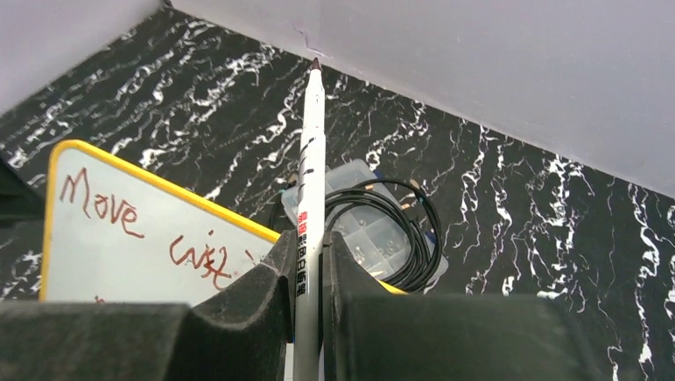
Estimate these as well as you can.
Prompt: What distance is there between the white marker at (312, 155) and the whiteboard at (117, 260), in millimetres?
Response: The distance from the white marker at (312, 155) to the whiteboard at (117, 260) is 232 millimetres.

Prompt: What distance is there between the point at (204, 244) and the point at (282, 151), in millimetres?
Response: The distance from the point at (204, 244) to the point at (282, 151) is 358 millimetres.

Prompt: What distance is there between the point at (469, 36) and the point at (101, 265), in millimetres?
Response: The distance from the point at (469, 36) to the point at (101, 265) is 591 millimetres.

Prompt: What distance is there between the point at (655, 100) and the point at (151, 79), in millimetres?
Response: The distance from the point at (655, 100) to the point at (151, 79) is 810 millimetres.

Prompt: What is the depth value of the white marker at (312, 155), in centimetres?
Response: The white marker at (312, 155) has a depth from the camera of 14.3 centimetres.

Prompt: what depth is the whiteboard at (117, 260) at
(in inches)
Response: The camera is separated from the whiteboard at (117, 260) by 11.5 inches.

